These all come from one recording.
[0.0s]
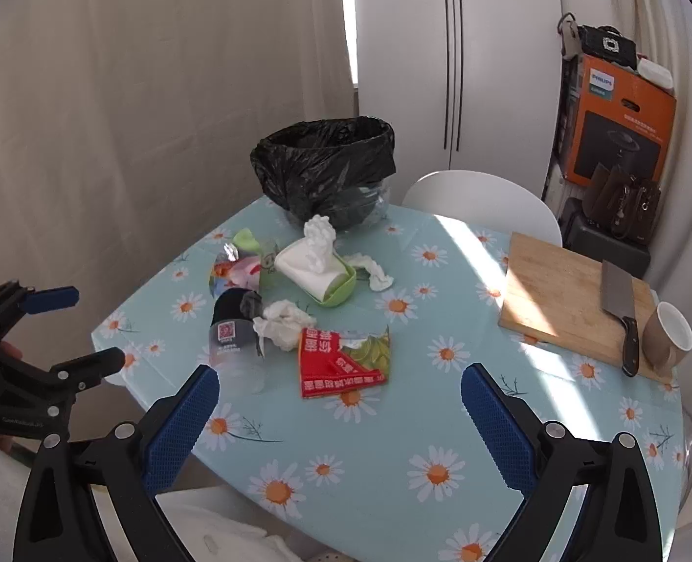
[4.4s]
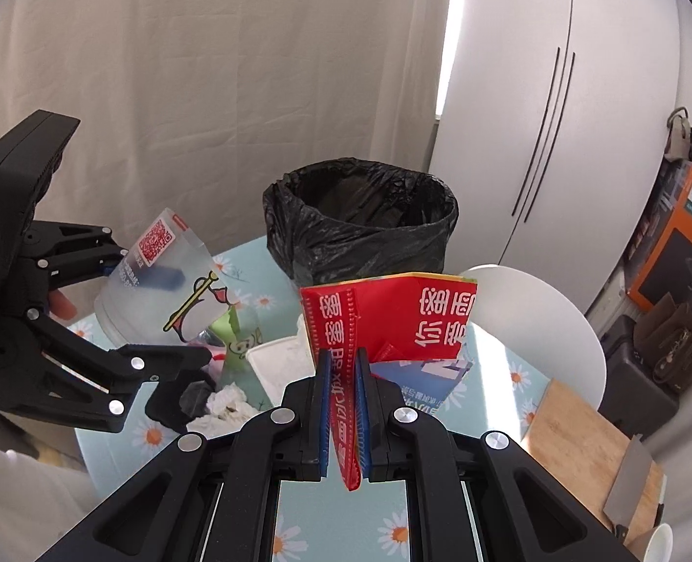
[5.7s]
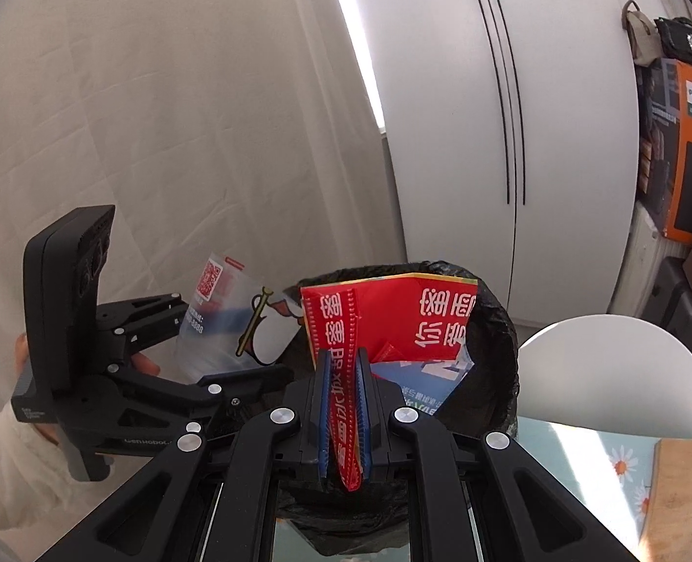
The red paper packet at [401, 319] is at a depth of 5.4 inches.
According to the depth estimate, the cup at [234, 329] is 5.8 inches from the camera.
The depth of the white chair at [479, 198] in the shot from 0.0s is 24.6 inches.
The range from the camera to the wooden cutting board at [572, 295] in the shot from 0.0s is 15.4 inches.
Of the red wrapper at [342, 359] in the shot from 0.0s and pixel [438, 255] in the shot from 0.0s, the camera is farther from pixel [438, 255] in the shot from 0.0s.
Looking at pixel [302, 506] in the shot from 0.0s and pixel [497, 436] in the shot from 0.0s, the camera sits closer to pixel [497, 436] in the shot from 0.0s.
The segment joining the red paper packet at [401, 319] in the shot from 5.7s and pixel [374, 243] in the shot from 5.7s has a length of 39.6 inches.
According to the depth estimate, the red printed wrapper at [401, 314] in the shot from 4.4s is 5.2 inches from the camera.
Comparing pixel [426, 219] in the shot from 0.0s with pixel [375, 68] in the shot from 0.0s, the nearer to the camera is pixel [426, 219] in the shot from 0.0s.
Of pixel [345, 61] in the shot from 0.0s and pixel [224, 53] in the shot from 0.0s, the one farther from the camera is pixel [345, 61] in the shot from 0.0s.
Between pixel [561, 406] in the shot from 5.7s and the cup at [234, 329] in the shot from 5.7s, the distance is 16.5 inches.
